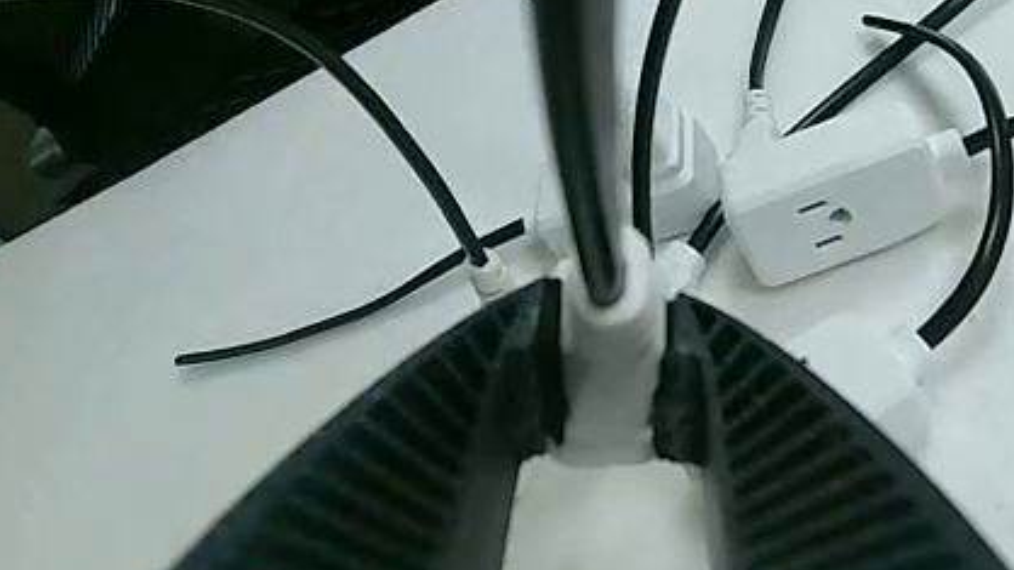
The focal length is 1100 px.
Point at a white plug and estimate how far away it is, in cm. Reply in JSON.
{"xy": [838, 192], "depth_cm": 25.8}
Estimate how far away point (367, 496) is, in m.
0.096
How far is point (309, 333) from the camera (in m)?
0.343
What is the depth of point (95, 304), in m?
0.418
